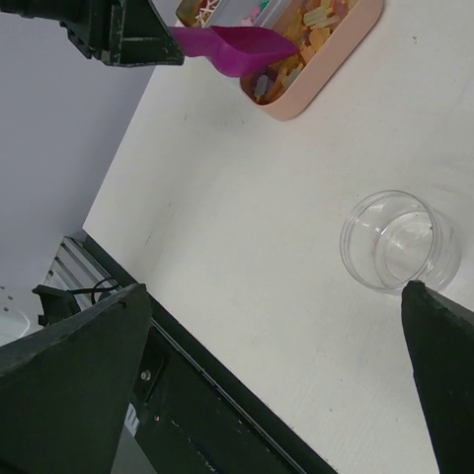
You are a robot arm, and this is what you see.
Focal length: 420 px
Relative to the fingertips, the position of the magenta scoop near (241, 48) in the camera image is higher.
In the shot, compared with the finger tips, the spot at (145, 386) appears lower.
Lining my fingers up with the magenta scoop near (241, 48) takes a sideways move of 0.032 m to the left.
